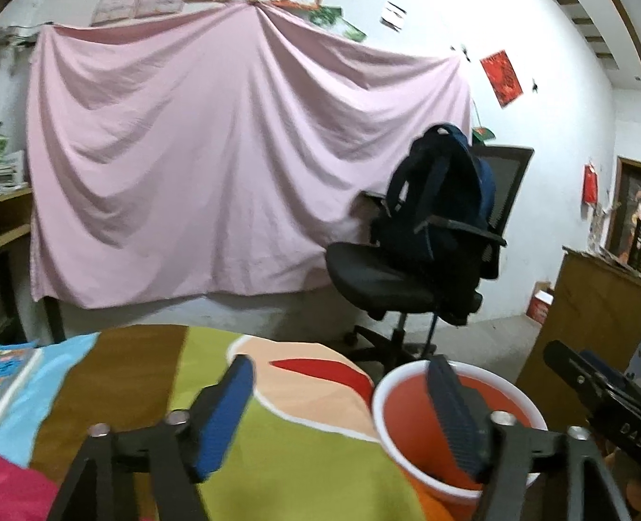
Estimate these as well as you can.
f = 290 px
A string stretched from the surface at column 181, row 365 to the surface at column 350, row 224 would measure 937 mm.
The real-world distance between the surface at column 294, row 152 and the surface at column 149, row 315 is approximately 861 mm.
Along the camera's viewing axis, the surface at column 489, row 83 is 1211 mm out.
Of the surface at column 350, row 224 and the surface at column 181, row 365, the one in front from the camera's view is the surface at column 181, row 365.
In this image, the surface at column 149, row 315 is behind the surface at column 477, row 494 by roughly 831 mm.
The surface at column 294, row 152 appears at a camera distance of 1025 mm.
